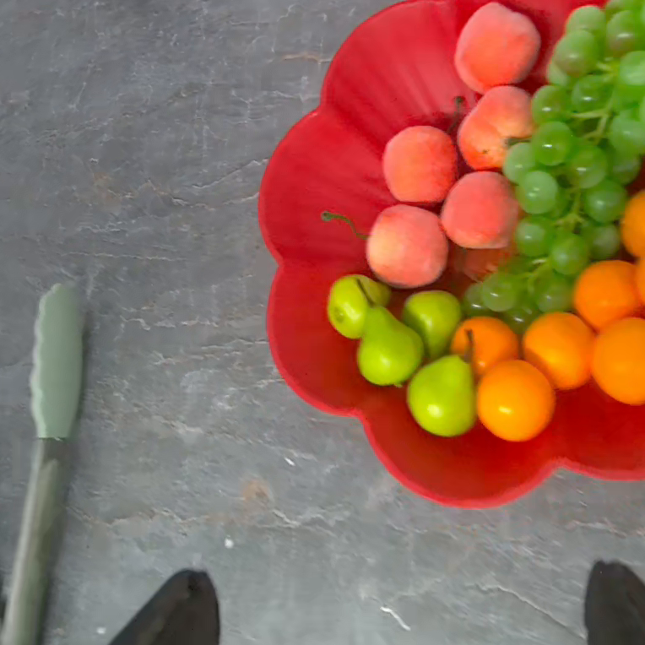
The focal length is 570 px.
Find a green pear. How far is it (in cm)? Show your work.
Location: (392, 345)
Edge pixels: (361, 341), (422, 356)
Apparent size = sqrt((422 - 361)**2 + (356 - 341)**2) = 63 px
True size ~ 2.9 cm
Depth = focal length * true size / apparent size = 570 * 2.9 / 63 = 26.2 cm
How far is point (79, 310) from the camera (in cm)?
40.1
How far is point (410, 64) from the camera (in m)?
0.322
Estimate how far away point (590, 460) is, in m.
0.220
